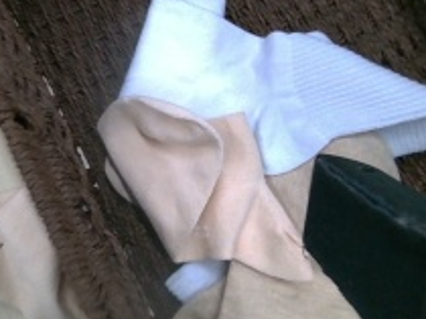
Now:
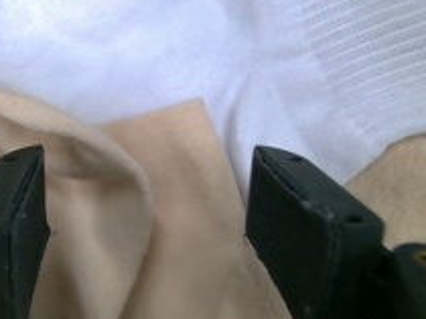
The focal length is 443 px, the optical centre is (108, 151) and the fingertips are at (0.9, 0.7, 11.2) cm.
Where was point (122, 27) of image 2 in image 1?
[202, 76]
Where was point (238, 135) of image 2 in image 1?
[260, 131]
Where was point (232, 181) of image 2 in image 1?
[257, 151]
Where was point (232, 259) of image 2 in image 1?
[255, 189]
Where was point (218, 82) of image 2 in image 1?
[250, 106]
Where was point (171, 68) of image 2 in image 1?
[227, 98]
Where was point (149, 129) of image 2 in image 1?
[219, 124]
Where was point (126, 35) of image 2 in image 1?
[204, 80]
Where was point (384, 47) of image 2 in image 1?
[332, 94]
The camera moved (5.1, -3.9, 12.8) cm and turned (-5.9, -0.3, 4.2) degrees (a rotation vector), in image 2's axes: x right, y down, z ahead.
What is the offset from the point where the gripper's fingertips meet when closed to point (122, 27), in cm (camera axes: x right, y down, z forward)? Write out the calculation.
Match in image 1: (202, 76)
Lens distortion: small
With the camera's turn undone = (202, 76) rotated by (5.9, 0.3, -4.2) degrees = (199, 21)
Disparity in x = 199 − 122 = 77 px
Pixels from centre = 199 − 108 = 91 px
Depth = (focal length × move right − pixels from centre × move ahead) / disparity = (443 × 5.1 − 91 × 12.8) / 77 = (2259.3 − 1164.8) / 77 = 1094.5 / 77 = 14.2 cm
Right of the camera = (x − centre x) × depth / focal length = (122 − 108) × 14.2 / 443 = 0.4 cm
Down from the camera = (y − centre y) × depth / focal length = (27 − 151) × 14.2 / 443 = -4.0 cm
Offset = (right, down, depth) − fingertips = (0.4, -4.0, 14.2) − (0.9, 0.7, 11.2) = (-0.5, -4.7, 3.0) cm
If I closed now, would that point be between the fingertips? no
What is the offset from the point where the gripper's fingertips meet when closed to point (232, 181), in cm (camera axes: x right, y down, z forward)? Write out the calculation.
Match in image 1: (257, 151)
Lens distortion: small
With the camera's turn undone = (257, 151) rotated by (5.9, 0.3, -4.2) degrees = (258, 94)
Disparity in y = 94 − 181 = -87 px
Pixels from centre = 94 − 151 = -57 px
Depth = (focal length × move down − pixels from centre × move ahead) / disparity = (443 × (-3.9) − (-57) × 12.8) / (-87) = (-1727.7 − (-729.6)) / (-87) = -998.1 / (-87) = 11.5 cm
Right of the camera = (x − centre x) × depth / focal length = (232 − 108) × 11.5 / 443 = 3.2 cm
Down from the camera = (y − centre y) × depth / focal length = (181 − 151) × 11.5 / 443 = 0.8 cm
Offset = (right, down, depth) − fingertips = (3.2, 0.8, 11.5) − (0.9, 0.7, 11.2) = (2.3, 0.1, 0.3) cm
If I closed now, would that point be between the fingertips? maybe
